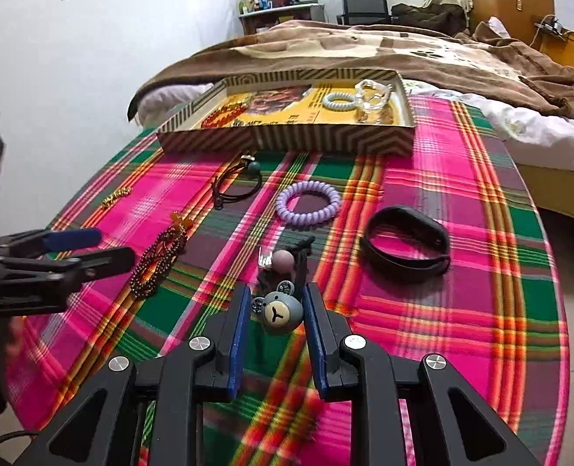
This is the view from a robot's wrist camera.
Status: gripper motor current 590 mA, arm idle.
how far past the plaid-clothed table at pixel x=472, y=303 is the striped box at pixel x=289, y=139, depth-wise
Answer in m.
0.135

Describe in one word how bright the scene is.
Bright

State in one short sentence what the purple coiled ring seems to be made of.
It seems to be made of plastic.

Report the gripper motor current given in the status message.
590 mA

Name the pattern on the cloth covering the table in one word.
Plaid

